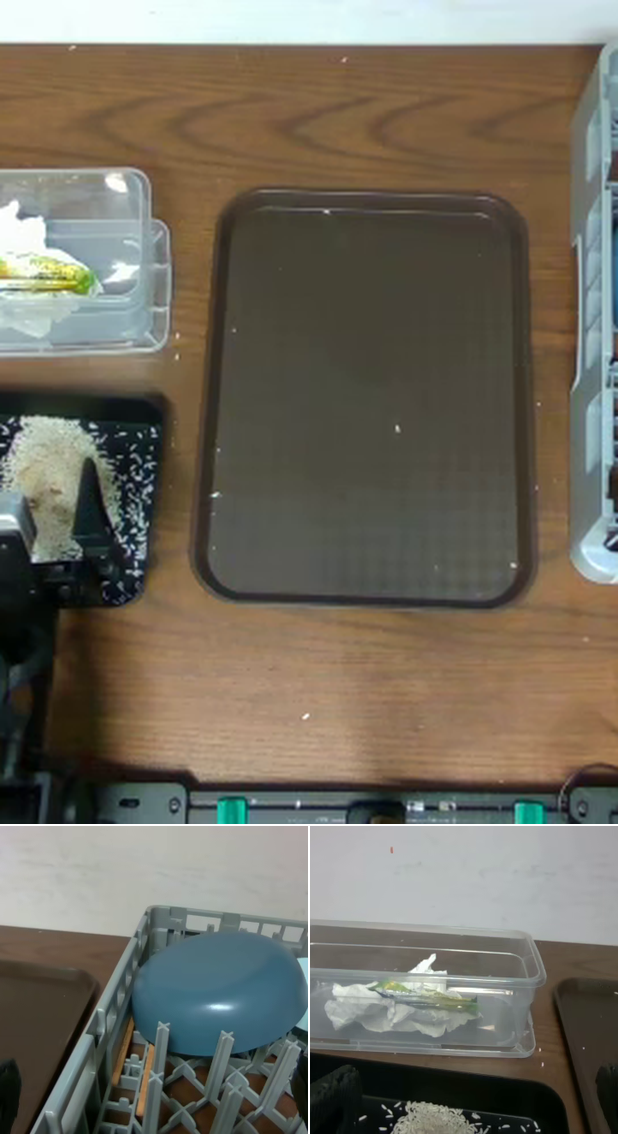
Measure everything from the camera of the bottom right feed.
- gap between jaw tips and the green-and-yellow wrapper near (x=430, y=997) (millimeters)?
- Approx. 195 mm
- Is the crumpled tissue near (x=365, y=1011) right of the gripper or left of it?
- Left
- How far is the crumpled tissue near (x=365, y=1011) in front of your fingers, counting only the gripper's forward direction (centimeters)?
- Approx. 18 cm
